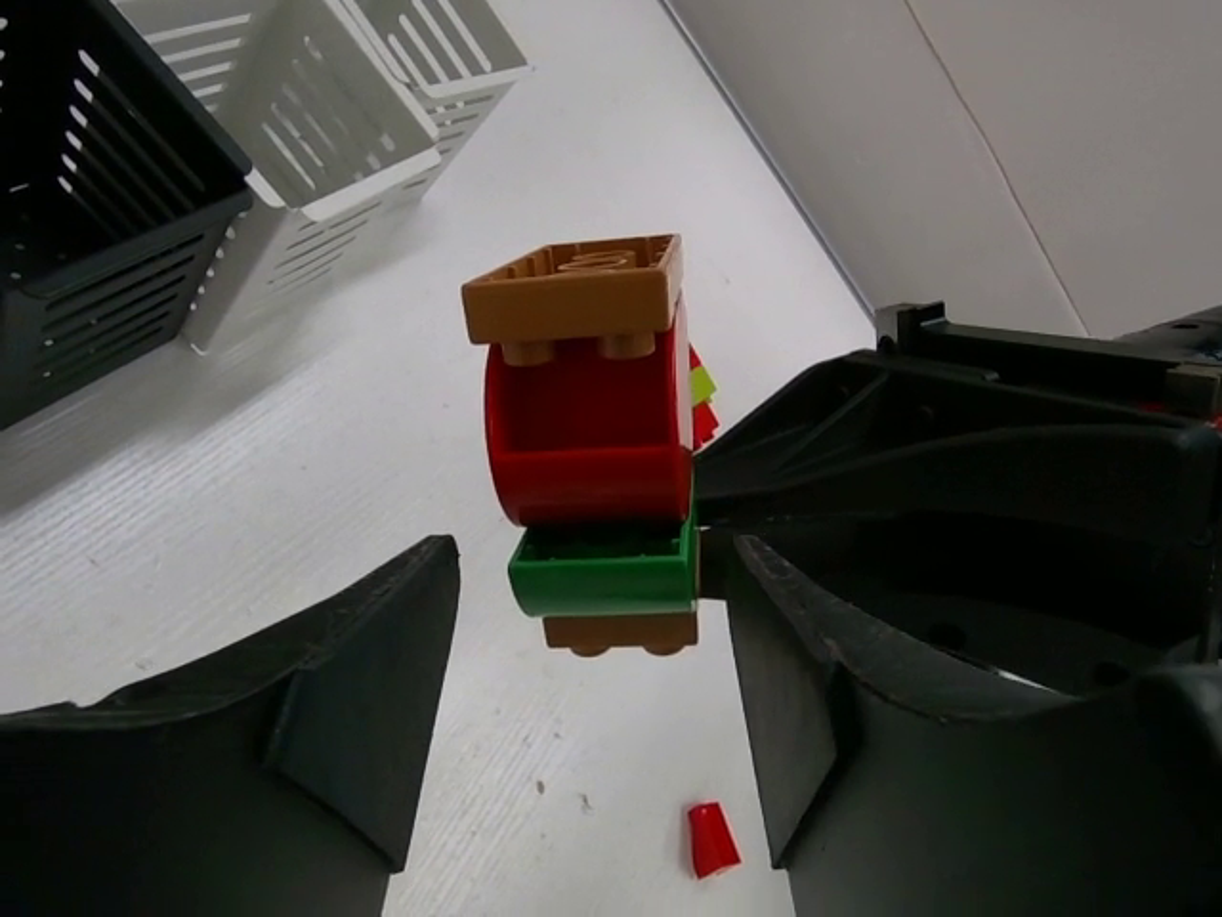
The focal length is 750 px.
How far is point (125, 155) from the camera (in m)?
0.241
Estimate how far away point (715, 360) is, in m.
0.546
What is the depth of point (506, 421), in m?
0.120
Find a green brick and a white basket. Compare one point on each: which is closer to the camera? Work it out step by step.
Green brick: pixel (569, 572), depth ~ 12.1 cm
White basket: pixel (329, 125), depth ~ 30.2 cm
Depths: 12.1 < 30.2
Closer to the camera: green brick
